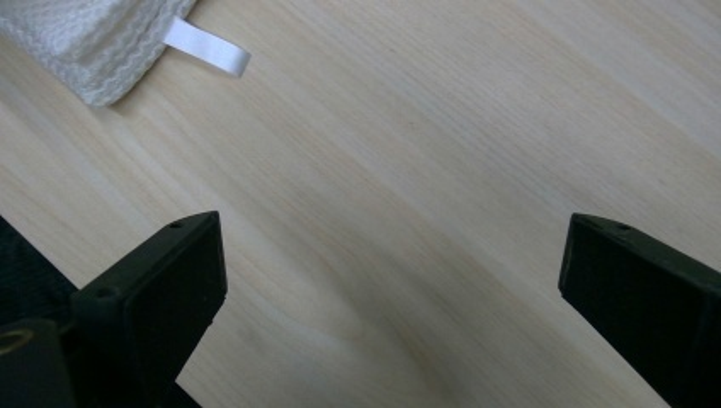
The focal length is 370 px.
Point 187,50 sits 143 mm from the camera.
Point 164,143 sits 145 mm from the camera.
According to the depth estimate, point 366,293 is 135 mm from the camera.
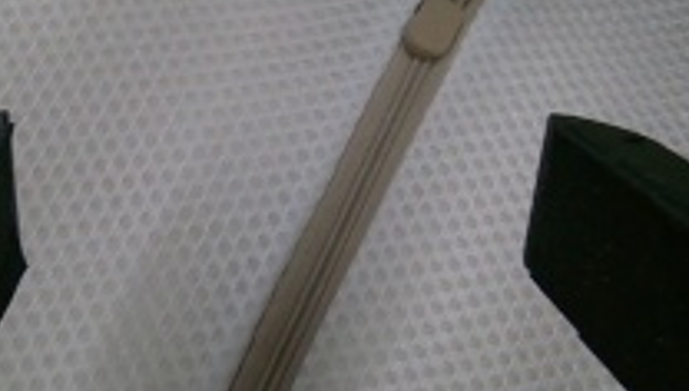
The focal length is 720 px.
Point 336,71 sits 167 mm from the camera.
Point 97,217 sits 145 mm from the camera.
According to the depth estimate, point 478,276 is 164 mm from the camera.
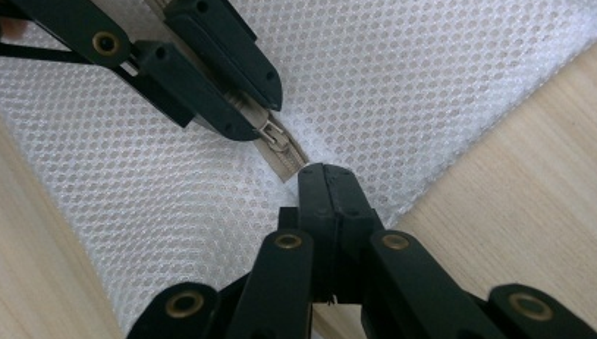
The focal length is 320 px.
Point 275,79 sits 96 mm from the camera.
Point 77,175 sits 119 mm from the camera.
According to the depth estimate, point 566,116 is 113 mm from the camera.
